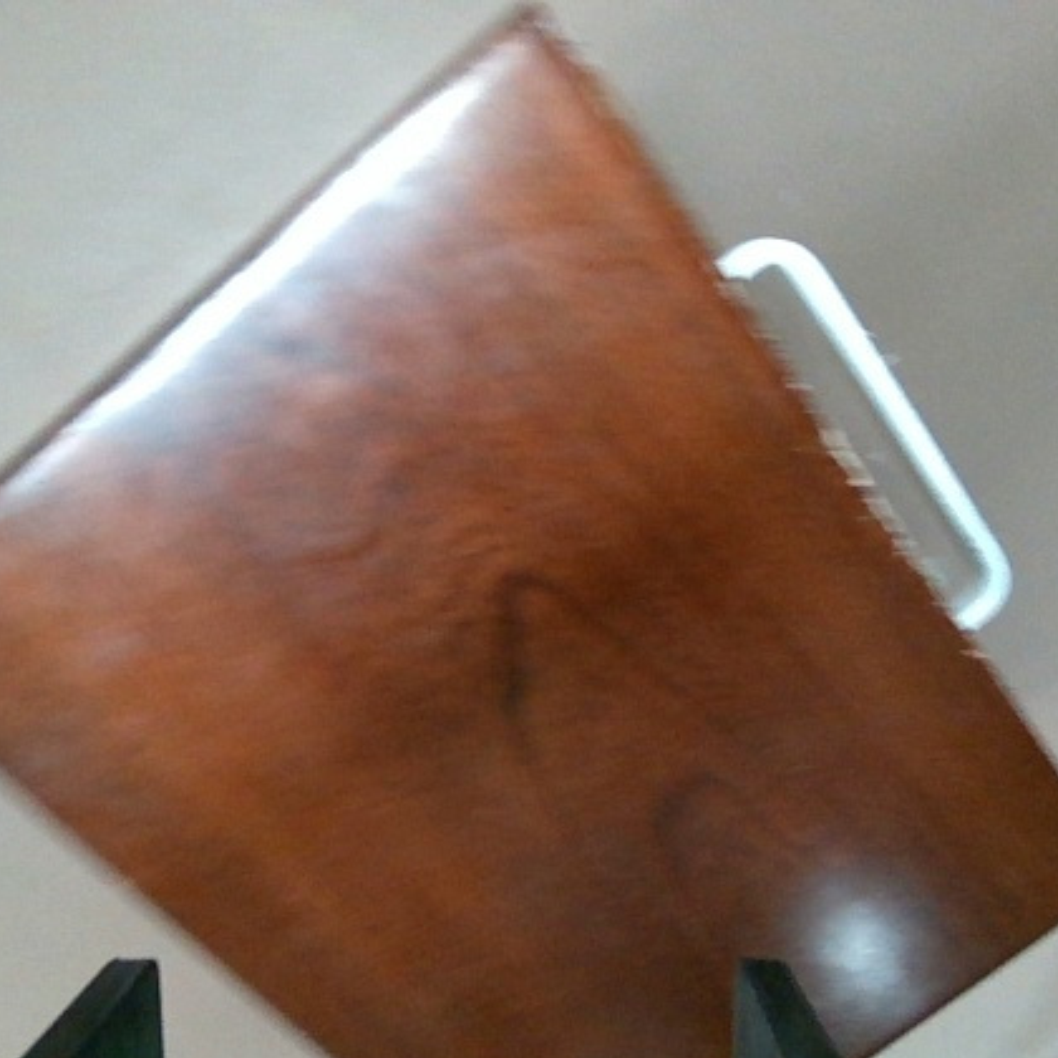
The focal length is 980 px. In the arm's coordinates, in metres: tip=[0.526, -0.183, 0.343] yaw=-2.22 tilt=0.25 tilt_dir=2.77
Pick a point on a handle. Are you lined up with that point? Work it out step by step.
Handle: at (751, 258)
Going straight down, the gripper lands at: (444, 674)
Offset right in the image ≈ 0.106 m
Offset up in the image ≈ 0.119 m
Image right, in the arm's axes = (cos(yaw), sin(yaw)) = (cos(-2.22), sin(-2.22)) = (-0.605, -0.797)
Image up, in the arm's axes = (-sin(yaw), cos(yaw)) = (0.797, -0.605)
Move = offset right × image right + offset up × image up = 0.106 × (-0.605, -0.797) + 0.119 × (0.797, -0.605) = (0.031, -0.156) m
Target = tip + move = (0.526, -0.183) + (0.031, -0.156) = (0.557, -0.339) m
Length of the move = √(0.031² + (-0.156)²) = 0.159 m
Lined up (within 0.02 m)? 0.159 ≥ 0.02, so no
